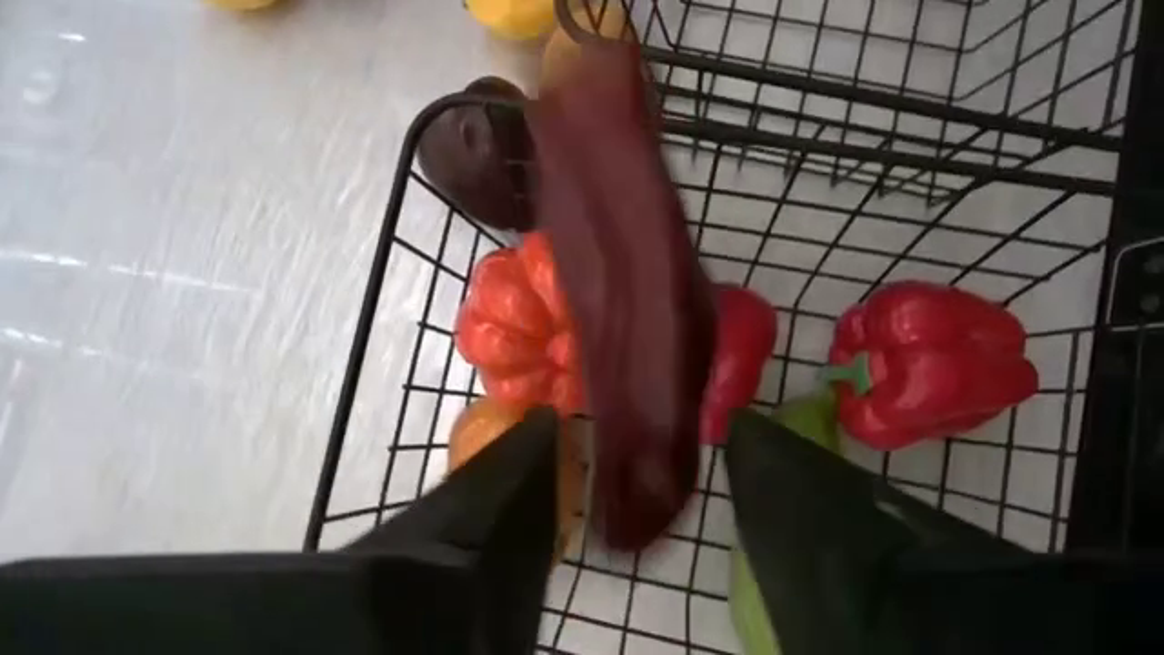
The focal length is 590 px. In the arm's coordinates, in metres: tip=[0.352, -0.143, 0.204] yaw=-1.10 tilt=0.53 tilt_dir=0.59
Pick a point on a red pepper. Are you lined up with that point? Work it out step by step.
Red pepper: pixel (932, 370)
Spot straight below the gripper: (637, 435)
Gap right in the image ≈ 0.119 m
Gap up in the image ≈ 0.025 m
Image right, in the arm's axes = (cos(yaw), sin(yaw)) = (cos(-1.10), sin(-1.10)) = (0.454, -0.891)
Image up, in the arm's axes = (-sin(yaw), cos(yaw)) = (0.891, 0.454)
Move = gap right × image right + gap up × image up = 0.119 × (0.454, -0.891) + 0.025 × (0.891, 0.454) = (0.076, -0.095) m
New position = tip + move = (0.352, -0.143) + (0.076, -0.095) = (0.428, -0.238) m
Length of the move = √(0.076² + (-0.095)²) = 0.122 m
Lined up (within 0.02 m)? 0.122 ≥ 0.02, so no
